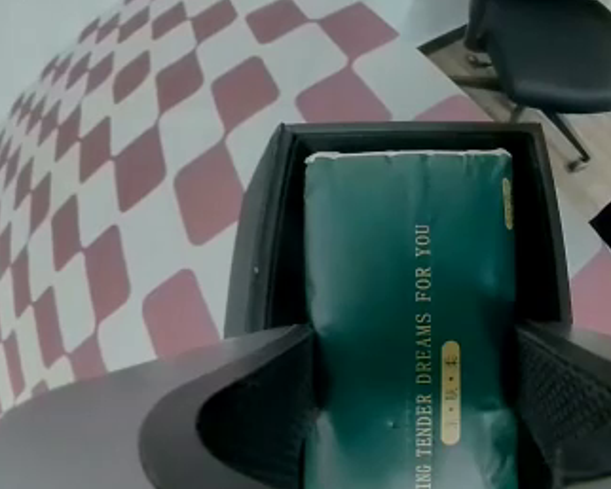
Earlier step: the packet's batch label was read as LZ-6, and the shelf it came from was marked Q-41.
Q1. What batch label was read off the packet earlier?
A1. The packet's batch label was read as LZ-6.

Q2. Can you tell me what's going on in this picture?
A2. A gripper with dark jaws is around a green packet with gold lettering in a black container, on a red and white checkered surface, with a dark chair in the background.

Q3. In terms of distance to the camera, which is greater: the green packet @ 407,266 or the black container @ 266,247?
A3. The black container.

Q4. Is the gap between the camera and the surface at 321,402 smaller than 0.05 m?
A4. No.

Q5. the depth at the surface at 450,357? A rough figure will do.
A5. About 0.08 m.

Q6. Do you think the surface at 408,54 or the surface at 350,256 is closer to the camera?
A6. The surface at 350,256.

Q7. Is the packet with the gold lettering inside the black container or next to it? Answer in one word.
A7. Inside

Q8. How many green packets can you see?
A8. Just one

